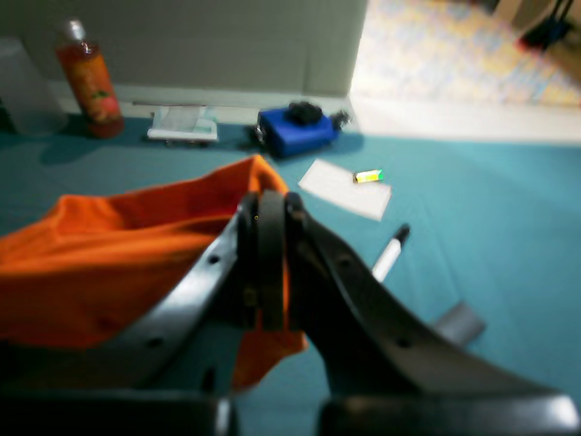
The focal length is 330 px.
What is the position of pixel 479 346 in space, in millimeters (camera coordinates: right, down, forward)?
(212, 144, 377)

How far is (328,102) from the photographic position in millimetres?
647

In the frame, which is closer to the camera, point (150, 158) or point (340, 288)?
point (340, 288)

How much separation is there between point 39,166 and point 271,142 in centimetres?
35.3

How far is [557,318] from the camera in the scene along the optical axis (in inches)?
16.13

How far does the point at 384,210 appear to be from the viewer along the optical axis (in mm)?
486

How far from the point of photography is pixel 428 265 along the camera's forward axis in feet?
1.44

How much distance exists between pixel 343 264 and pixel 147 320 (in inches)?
1.75

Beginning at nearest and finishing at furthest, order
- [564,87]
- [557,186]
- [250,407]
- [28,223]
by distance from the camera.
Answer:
1. [250,407]
2. [28,223]
3. [557,186]
4. [564,87]

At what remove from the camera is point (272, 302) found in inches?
3.84

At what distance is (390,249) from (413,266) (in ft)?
0.12

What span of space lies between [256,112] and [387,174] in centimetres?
26.5

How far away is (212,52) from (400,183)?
0.42 meters

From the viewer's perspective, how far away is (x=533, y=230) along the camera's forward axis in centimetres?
48.8

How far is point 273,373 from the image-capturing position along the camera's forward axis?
13.46 inches

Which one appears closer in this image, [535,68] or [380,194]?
[380,194]

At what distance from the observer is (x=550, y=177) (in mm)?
559

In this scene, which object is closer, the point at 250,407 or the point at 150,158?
the point at 250,407

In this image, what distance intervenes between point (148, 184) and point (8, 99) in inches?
10.20

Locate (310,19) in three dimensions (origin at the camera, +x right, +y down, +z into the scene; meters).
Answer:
(0.036, -0.353, 0.590)

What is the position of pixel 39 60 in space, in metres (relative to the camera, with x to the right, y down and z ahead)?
(-0.460, -0.289, 0.590)

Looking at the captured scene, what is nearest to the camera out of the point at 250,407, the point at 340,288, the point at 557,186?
the point at 340,288

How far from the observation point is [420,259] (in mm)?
443
